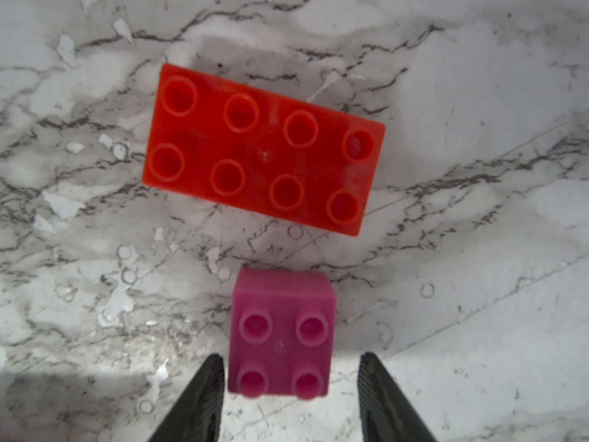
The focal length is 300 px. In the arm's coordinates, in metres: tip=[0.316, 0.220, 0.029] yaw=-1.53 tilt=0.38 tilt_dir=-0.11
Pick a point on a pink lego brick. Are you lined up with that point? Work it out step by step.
Pink lego brick: pixel (284, 304)
Spot straight below the gripper: (295, 374)
Offset right in the image ≈ -0.003 m
Offset up in the image ≈ 0.023 m
Image right, in the arm's axes = (cos(yaw), sin(yaw)) = (cos(-1.53), sin(-1.53)) = (0.041, -0.999)
Image up, in the arm's axes = (-sin(yaw), cos(yaw)) = (0.999, 0.041)
Move = offset right * image right + offset up * image up = -0.003 * (0.041, -0.999) + 0.023 * (0.999, 0.041) = (0.023, 0.004) m
Goal = tip + move = (0.316, 0.220) + (0.023, 0.004) = (0.339, 0.224) m
Length of the move = sqrt(0.023^2 + 0.004^2) = 0.023 m
Lined up (within 0.02 m)? 0.023 >= 0.02, so no
